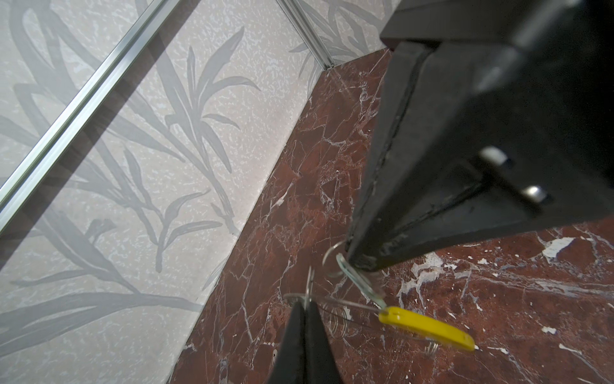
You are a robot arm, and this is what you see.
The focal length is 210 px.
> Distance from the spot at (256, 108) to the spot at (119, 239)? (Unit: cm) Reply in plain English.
Between the spot at (119, 239) and the spot at (256, 108), the distance is 43.9 centimeters.
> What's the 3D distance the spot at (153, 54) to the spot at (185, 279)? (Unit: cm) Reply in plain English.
In the real scene, the spot at (153, 54) and the spot at (185, 279) are separated by 49.2 centimeters, point to point.
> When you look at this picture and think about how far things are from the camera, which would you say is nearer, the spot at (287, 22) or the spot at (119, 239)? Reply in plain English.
Of the spot at (287, 22) and the spot at (119, 239), the shallower in depth is the spot at (119, 239).
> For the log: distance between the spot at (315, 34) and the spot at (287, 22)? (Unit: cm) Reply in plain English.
Between the spot at (315, 34) and the spot at (287, 22), the distance is 9.4 centimeters.
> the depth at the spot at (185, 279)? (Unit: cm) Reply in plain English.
The distance from the camera to the spot at (185, 279) is 55.0 centimeters.
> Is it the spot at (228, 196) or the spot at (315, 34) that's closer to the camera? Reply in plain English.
For the spot at (228, 196) versus the spot at (315, 34), closer to the camera is the spot at (228, 196).
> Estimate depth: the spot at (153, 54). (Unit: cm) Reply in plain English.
The depth at the spot at (153, 54) is 45.9 centimeters.
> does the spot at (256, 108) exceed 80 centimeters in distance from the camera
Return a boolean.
false
